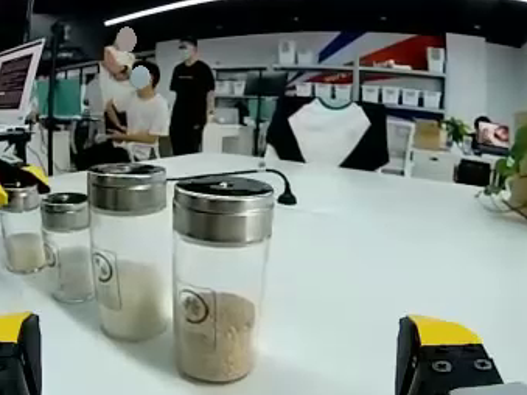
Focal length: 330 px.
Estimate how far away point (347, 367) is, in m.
0.181
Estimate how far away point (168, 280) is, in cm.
22.0
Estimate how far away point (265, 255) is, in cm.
16.9
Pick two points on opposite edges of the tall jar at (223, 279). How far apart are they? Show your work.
Real size ≈ 4.9 cm
Edges: (173, 279), (265, 279)
Size in pixels = 265 − 173 = 92 px
